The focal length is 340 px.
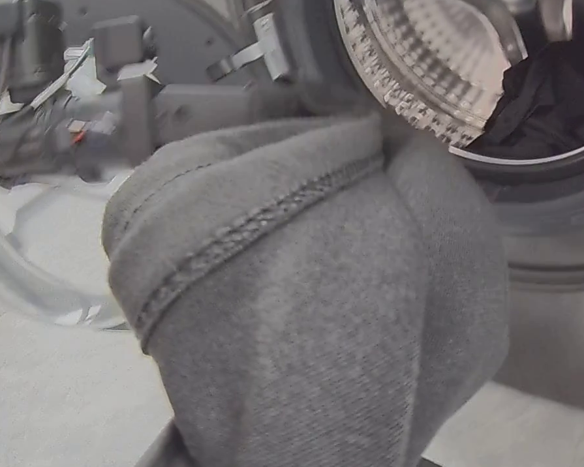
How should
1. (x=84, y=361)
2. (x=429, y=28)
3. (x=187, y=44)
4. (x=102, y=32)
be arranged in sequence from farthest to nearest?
(x=84, y=361)
(x=429, y=28)
(x=187, y=44)
(x=102, y=32)

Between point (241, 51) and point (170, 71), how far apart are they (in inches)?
2.73

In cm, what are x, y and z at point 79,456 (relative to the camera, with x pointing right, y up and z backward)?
(-42.3, -49.0, -57.2)

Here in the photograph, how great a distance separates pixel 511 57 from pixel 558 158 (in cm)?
22.1

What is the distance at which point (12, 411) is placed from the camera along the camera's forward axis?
73.5 cm

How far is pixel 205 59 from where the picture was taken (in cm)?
27.9

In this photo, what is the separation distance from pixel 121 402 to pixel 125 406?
24mm

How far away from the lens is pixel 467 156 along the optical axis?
338 millimetres

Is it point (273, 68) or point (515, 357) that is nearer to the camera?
point (273, 68)

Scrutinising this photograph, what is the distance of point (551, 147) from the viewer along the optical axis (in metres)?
0.29

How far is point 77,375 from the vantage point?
2.575 ft

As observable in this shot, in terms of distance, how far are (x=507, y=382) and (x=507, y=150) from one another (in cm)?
31.4

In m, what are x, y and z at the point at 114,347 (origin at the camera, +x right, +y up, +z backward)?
(-0.466, -0.320, -0.830)

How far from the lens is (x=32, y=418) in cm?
69.5

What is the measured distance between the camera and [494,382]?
0.44 m

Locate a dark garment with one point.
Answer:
(312, 334)

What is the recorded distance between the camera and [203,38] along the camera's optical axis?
269mm
